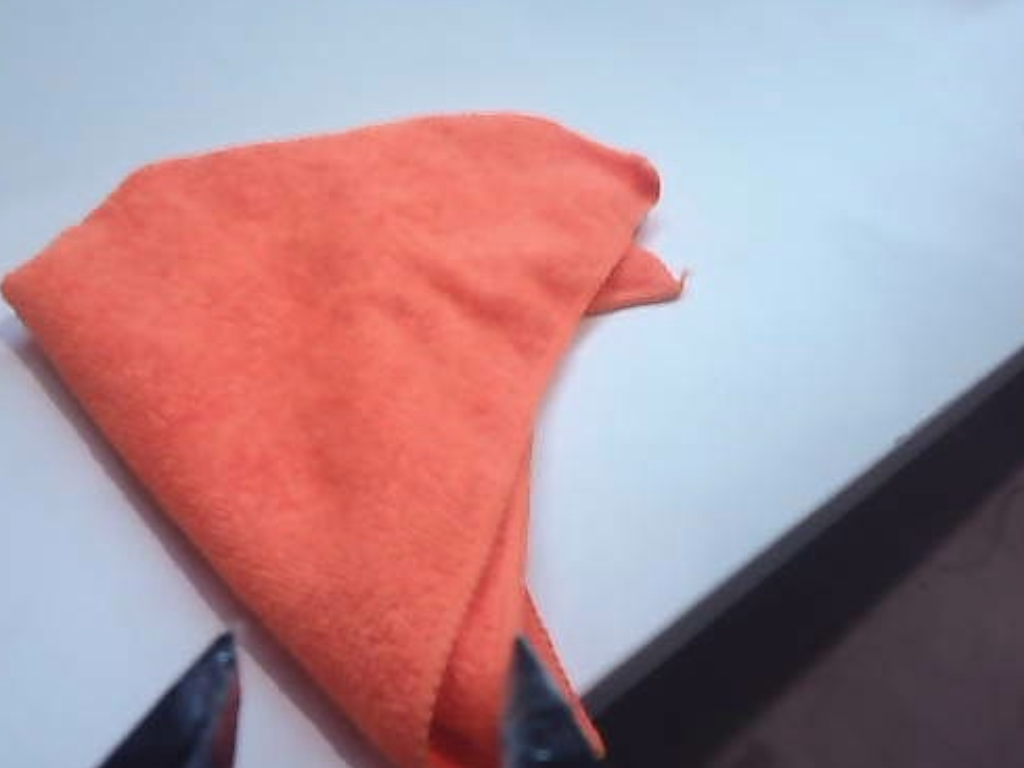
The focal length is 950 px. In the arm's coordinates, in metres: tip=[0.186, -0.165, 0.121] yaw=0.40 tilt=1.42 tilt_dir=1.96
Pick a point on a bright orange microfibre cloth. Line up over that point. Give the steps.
Bright orange microfibre cloth: at (313, 333)
Spot straight below the gripper: below the image
Error right in the image ≈ -0.026 m
Error up in the image ≈ 0.144 m
Image right, in the arm's axes = (cos(yaw), sin(yaw)) = (cos(0.40), sin(0.40)) = (0.921, 0.389)
Image up, in the arm's axes = (-sin(yaw), cos(yaw)) = (-0.389, 0.921)
Move = error right × image right + error up × image up = -0.026 × (0.921, 0.389) + 0.144 × (-0.389, 0.921) = (-0.080, 0.123) m
Goal = tip + move = (0.186, -0.165) + (-0.080, 0.123) = (0.106, -0.042) m
Distance to move = √((-0.080)² + 0.123²) = 0.147 m
Lined up already (within 0.02 m)? 0.147 ≥ 0.02, so no
